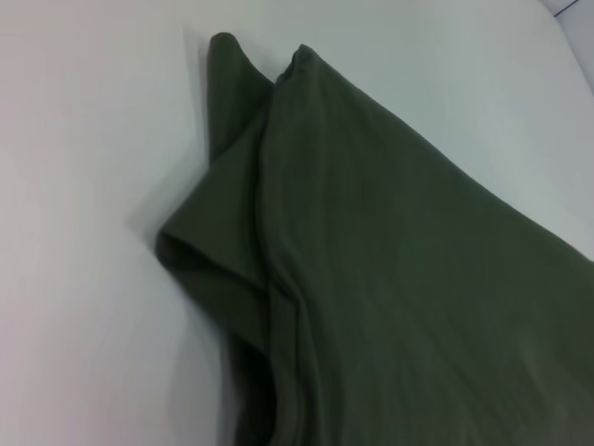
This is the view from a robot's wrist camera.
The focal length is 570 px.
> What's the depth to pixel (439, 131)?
46.0 cm or so.
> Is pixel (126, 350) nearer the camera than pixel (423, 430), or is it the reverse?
That's pixel (126, 350).
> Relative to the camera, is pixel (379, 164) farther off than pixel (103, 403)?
Yes.
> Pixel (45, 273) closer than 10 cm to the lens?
No.
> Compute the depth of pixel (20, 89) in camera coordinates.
It's about 21.1 cm away.
